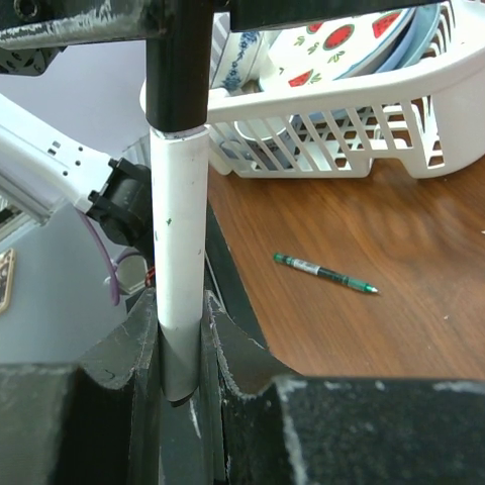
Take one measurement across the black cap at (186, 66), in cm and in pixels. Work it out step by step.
Real size ≈ 1.2 cm
Endpoints: (145, 64), (209, 68)
Apparent size = √((209 - 145)² + (68 - 64)²) = 64 px
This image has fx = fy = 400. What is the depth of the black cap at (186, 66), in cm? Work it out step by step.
Depth = focal length · real size / apparent size = 400 · 1.2 / 64 = 7.5 cm
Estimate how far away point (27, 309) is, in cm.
69.2
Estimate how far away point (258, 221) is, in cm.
51.0
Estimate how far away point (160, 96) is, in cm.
7.5
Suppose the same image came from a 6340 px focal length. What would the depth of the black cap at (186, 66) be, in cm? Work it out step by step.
Depth = focal length · real size / apparent size = 6340 · 1.2 / 64 = 118.9 cm
